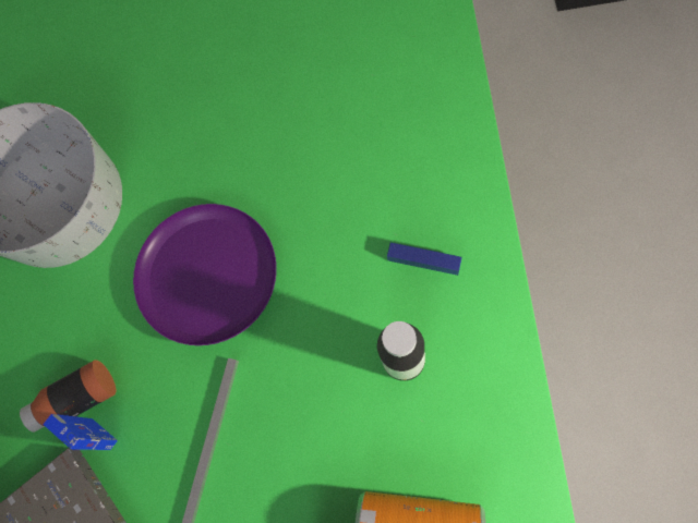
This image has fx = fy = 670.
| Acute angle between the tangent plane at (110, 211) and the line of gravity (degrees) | 5° |
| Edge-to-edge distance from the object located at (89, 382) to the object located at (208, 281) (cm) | 6.8 cm |
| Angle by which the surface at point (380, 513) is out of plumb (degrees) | 60° |
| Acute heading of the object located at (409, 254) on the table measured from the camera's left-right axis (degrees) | 14° |
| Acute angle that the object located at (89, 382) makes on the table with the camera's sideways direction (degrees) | 29° |
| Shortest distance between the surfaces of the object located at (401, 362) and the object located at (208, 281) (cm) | 13.9 cm |
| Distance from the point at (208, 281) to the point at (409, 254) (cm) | 23.5 cm |
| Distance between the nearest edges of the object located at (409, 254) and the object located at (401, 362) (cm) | 8.3 cm |
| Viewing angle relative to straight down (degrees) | 17° |
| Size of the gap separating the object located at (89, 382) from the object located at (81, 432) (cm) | 0.6 cm |
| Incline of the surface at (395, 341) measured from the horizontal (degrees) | 0° |
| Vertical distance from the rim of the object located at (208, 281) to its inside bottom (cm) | 1.5 cm |
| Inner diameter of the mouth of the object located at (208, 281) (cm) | 16.6 cm |
